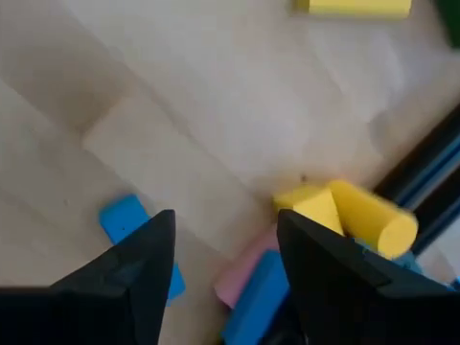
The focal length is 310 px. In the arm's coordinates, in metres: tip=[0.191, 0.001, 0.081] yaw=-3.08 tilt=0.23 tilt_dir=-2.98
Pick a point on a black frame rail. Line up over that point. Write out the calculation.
Black frame rail: pixel (441, 168)
Where the gripper would land: (182, 151)
Gap right in the picture ≈ 0.207 m
Gap up in the picture ≈ -0.026 m
Picture right, in the arm's axes = (cos(yaw), sin(yaw)) = (cos(-3.08), sin(-3.08)) = (-0.998, -0.062)
Picture up, in the arm's axes = (-sin(yaw), cos(yaw)) = (0.062, -0.998)
Move = gap right · picture right + gap up · picture up = 0.207 · (-0.998, -0.062) + (-0.026) · (0.062, -0.998) = (-0.208, 0.013) m
New position = tip + move = (0.191, 0.001) + (-0.208, 0.013) = (-0.017, 0.014) m
Distance to move = √((-0.208)² + 0.013²) = 0.208 m
Lined up before the move (within 0.02 m)? 0.208 ≥ 0.02, so no
